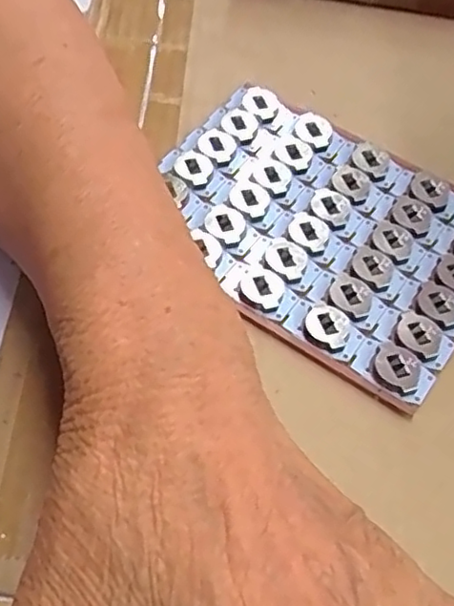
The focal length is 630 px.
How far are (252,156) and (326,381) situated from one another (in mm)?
113

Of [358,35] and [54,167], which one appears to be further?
[358,35]

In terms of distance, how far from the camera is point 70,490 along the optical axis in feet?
0.457

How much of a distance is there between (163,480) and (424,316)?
0.145 metres

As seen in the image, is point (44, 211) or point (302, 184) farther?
point (302, 184)

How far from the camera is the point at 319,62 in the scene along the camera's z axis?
1.138 feet

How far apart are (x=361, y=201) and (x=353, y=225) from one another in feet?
0.047

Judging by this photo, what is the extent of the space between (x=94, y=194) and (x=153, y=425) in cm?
7.1

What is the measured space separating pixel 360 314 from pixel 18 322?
0.429 feet

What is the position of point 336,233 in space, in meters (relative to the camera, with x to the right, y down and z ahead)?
(0.046, -0.029, 0.269)

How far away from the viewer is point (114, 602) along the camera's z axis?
131mm

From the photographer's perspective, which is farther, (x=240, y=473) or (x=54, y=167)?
(x=54, y=167)

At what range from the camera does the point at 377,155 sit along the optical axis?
0.294 m

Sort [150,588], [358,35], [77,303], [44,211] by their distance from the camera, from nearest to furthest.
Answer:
[150,588], [77,303], [44,211], [358,35]

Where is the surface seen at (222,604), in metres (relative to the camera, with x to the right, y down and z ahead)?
(-0.001, 0.064, 0.128)

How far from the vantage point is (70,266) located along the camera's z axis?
0.545ft

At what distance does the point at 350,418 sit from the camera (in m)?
0.237

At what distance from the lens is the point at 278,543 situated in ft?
0.466

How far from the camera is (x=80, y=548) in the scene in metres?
0.134

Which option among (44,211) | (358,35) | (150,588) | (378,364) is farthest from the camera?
(358,35)

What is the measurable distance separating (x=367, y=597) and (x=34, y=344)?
0.149 meters

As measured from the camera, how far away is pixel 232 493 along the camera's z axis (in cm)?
14.2

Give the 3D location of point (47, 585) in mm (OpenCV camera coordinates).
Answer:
(-40, 63, 135)
